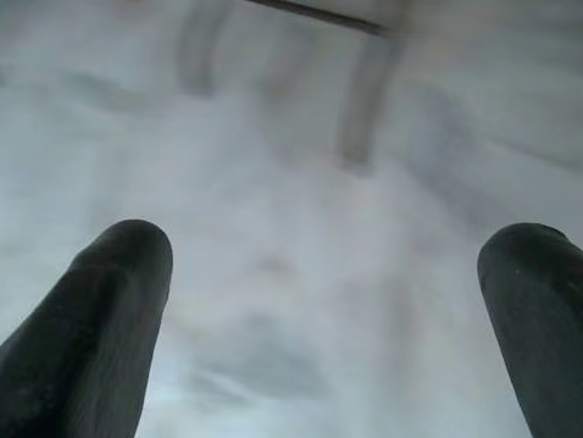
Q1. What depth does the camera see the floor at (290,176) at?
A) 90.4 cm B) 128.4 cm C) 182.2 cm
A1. A)

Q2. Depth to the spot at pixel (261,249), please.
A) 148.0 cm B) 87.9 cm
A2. B)

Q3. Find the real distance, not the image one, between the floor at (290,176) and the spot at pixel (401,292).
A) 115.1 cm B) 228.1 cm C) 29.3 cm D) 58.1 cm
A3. C)

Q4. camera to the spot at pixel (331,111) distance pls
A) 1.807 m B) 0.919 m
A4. B)

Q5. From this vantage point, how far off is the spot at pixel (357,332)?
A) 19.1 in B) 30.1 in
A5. B)

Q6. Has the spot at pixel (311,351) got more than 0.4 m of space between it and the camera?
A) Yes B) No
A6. A)

